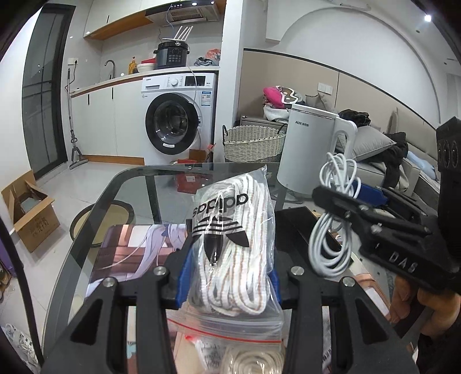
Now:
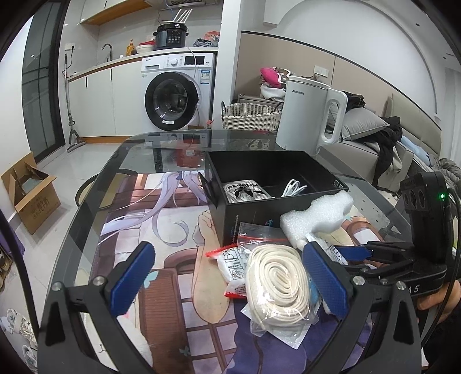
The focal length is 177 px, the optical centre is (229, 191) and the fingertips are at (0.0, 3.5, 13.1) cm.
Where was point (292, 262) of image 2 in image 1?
[272, 356]
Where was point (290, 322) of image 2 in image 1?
out of view
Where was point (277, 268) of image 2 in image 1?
[253, 364]
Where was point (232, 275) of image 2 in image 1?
[208, 365]
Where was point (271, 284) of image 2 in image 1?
out of view
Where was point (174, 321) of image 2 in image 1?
out of view
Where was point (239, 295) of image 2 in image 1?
out of view
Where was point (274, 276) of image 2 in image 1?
[249, 372]
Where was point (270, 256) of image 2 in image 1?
[248, 352]
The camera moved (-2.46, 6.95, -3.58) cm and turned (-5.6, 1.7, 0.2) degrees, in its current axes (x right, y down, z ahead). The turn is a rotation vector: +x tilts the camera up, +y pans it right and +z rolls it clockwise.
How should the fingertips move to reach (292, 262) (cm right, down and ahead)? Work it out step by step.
In image 1: (272, 356)
Lens distortion: too large to triangulate
Estimated depth ≈ 15.4 cm
Right of the camera ≈ 6.1 cm
Down from the camera ≈ 6.9 cm
From the fingertips = (right, down, depth) − fingertips = (6.1, 6.9, 15.4) − (0.0, 3.5, 13.1) = (6.1, 3.4, 2.3) cm
Between the fingers? no
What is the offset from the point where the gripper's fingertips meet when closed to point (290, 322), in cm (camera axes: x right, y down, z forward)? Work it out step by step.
In image 1: out of view, so can't triangulate
Estimated depth ≈ 11.1 cm
Right of the camera ≈ 5.0 cm
Down from the camera ≈ 10.8 cm
From the fingertips = (right, down, depth) − fingertips = (5.0, 10.8, 11.1) − (0.0, 3.5, 13.1) = (5.0, 7.3, -2.0) cm
Between the fingers? no
